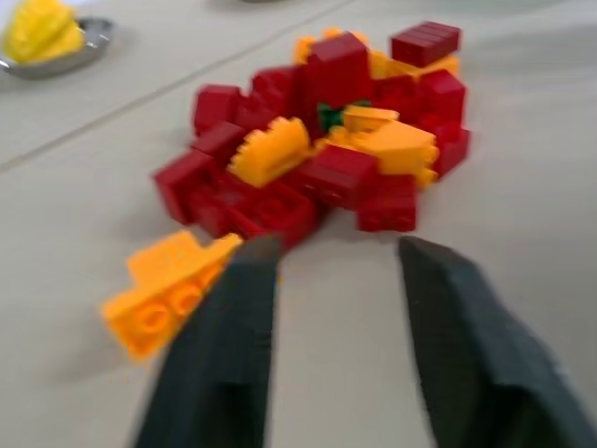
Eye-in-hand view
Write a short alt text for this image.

Gripper fingers in front of a heap of colourful toy bricks on a light tabletop.

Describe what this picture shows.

A dark two-fingered gripper points toward a loose pile of red and yellow-orange toy building bricks, with a bit of green among them, on a pale surface.

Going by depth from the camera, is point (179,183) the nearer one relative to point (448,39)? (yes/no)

yes

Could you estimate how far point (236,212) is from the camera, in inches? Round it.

about 9 inches

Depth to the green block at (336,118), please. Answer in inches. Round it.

about 10 inches

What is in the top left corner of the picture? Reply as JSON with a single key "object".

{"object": "a shiny metal dish holding something yellow"}

